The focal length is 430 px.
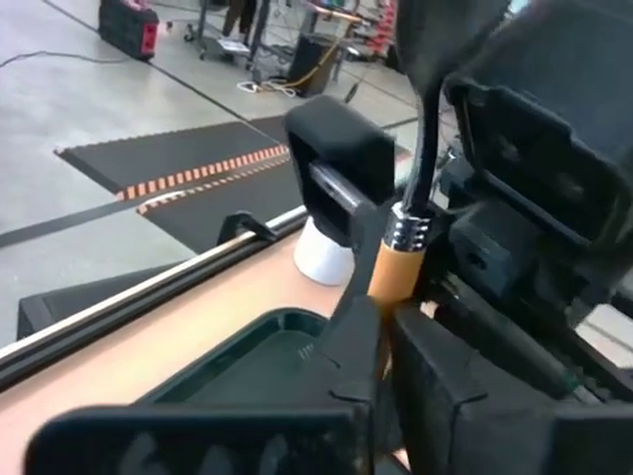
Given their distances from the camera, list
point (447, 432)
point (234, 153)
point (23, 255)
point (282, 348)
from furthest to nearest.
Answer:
point (234, 153) > point (23, 255) > point (282, 348) > point (447, 432)

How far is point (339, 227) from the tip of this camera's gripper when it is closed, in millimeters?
72

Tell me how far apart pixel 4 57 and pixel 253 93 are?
6.317ft

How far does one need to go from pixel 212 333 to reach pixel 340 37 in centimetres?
452.6

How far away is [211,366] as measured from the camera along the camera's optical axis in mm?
457

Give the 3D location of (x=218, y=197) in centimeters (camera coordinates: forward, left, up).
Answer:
(249.3, 55.7, 23.0)

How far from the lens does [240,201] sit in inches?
99.88

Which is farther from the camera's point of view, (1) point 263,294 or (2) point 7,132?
(2) point 7,132

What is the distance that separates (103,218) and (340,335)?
2232 mm

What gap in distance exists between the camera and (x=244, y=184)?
271.3cm

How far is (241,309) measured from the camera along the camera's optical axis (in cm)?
55.1

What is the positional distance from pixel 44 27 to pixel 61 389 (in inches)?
175.34

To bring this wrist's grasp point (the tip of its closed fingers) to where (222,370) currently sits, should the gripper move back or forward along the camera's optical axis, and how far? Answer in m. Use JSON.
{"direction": "forward", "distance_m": 0.360}

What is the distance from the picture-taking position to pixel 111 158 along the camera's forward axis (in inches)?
98.26

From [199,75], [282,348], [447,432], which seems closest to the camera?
[447,432]

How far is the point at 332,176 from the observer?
0.163 meters

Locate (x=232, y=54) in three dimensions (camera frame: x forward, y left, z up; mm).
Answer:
(4785, 915, 2015)

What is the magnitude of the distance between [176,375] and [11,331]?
1339mm

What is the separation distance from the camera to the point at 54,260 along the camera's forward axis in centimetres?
176.7

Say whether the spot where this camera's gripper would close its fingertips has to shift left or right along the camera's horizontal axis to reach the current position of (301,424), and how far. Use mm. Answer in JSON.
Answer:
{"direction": "left", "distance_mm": 19}

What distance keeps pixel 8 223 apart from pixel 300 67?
3.325 m

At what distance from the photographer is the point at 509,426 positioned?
4.2 centimetres

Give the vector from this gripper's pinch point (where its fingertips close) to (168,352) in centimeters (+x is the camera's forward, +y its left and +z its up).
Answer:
(35.9, 17.6, -10.4)

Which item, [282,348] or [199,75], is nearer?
[282,348]

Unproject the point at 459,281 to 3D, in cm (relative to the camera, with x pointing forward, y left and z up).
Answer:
(13.8, -4.7, -1.5)

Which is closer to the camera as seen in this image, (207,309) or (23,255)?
(207,309)

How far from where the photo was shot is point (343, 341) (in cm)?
7.8
